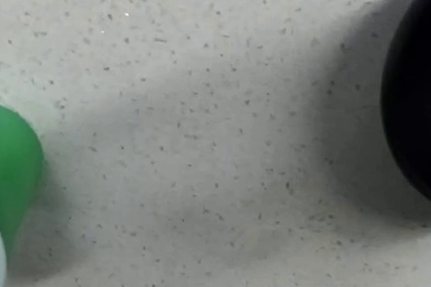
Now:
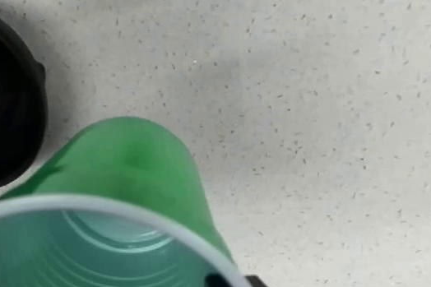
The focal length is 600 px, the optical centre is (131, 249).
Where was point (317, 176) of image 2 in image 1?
out of view
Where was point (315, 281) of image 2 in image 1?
out of view
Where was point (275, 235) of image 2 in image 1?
out of view
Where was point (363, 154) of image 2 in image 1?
out of view
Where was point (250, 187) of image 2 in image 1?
out of view
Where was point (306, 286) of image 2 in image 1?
out of view
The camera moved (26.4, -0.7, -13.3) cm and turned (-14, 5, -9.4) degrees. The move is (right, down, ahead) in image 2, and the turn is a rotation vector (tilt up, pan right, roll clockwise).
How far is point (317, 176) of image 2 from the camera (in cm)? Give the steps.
Same point in image 1: out of view, so can't triangulate
Depth by eye: about 41.6 cm
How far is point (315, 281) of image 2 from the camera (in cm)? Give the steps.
Same point in image 1: out of view, so can't triangulate
Depth by eye: about 47.6 cm
